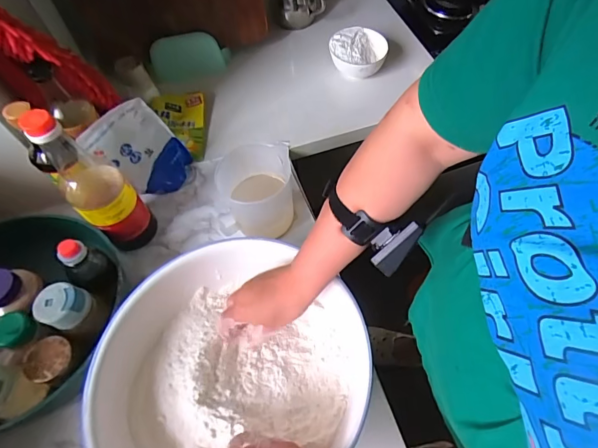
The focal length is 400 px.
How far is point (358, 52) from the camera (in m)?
0.89
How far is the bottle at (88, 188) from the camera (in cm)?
56.1
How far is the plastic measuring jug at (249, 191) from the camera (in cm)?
65.3
